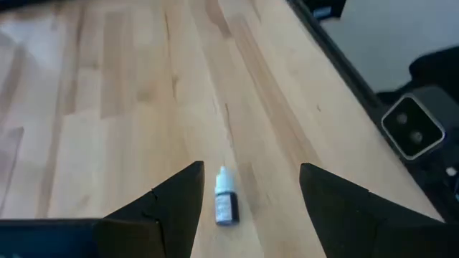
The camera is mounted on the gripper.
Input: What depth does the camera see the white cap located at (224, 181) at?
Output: Roughly 0.196 m.
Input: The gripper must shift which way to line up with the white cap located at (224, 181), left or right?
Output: Left.
